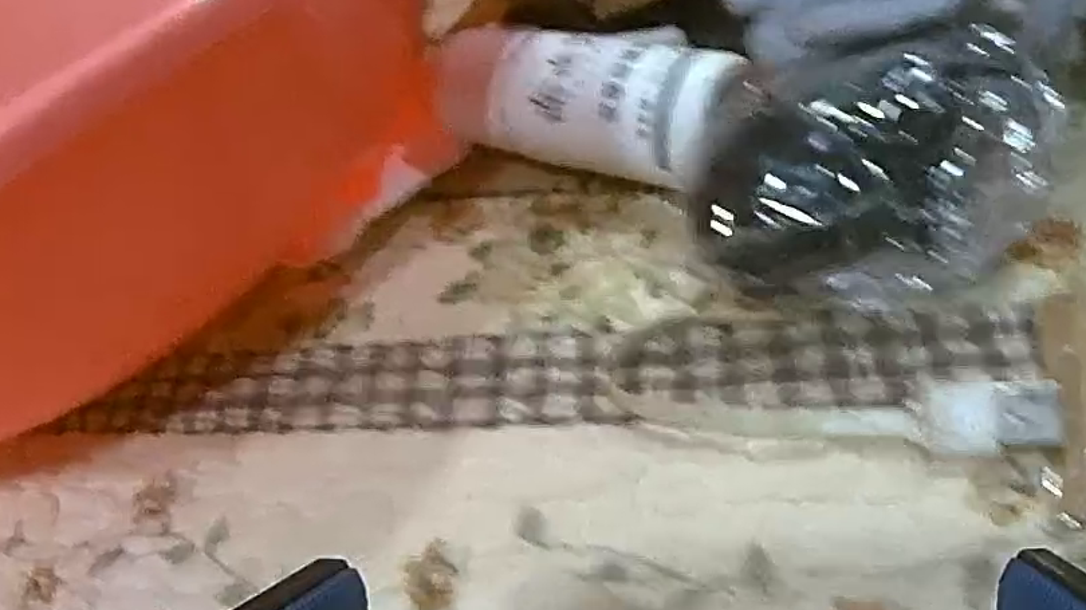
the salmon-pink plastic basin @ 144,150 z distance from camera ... 18.9 cm.
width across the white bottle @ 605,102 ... 3.7 cm.
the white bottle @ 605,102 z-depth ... 25.7 cm.
